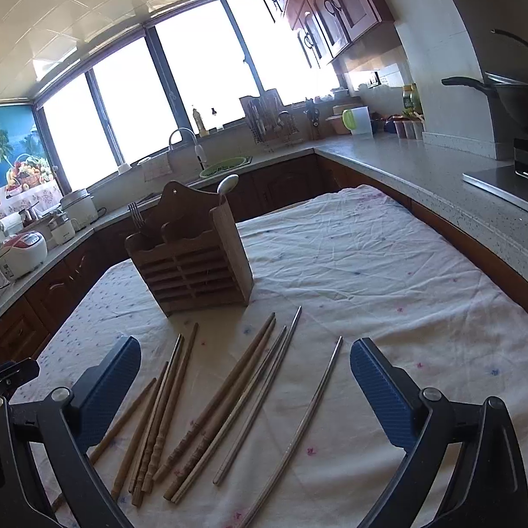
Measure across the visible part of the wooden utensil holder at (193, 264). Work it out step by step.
Actual span ≈ 18.7 cm
Edges: (164, 188), (205, 307)
Apparent span = √((205 − 164)² + (307 − 188)²) = 126 px
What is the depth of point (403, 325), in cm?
23.1
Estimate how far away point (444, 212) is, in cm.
32.2
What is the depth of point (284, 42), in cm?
153.2
